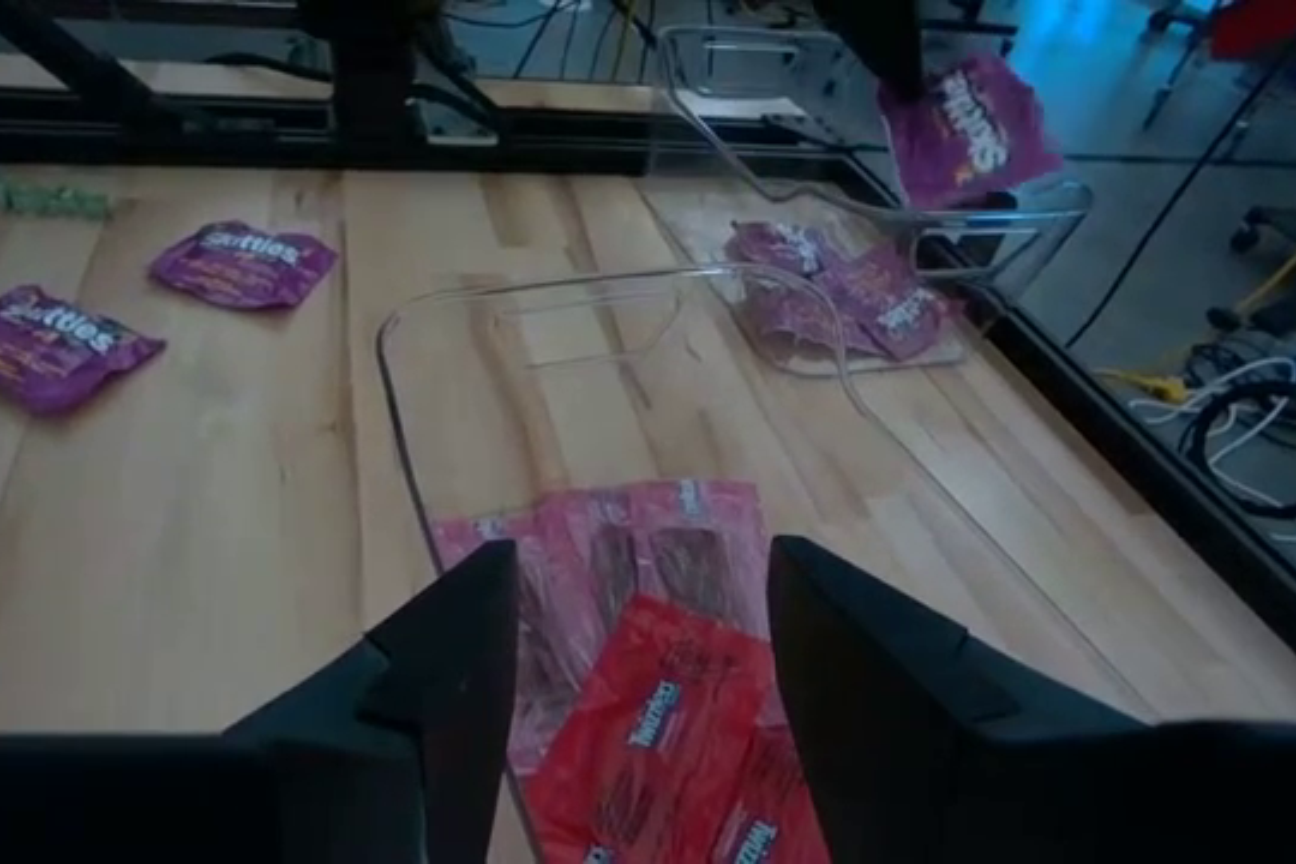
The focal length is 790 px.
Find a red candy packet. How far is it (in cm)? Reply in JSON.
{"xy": [627, 790], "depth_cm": 23.5}
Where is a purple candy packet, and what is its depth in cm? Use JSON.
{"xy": [968, 135], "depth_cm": 37.7}
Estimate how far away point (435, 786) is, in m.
0.066
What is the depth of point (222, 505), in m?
0.317
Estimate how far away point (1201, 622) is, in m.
0.338
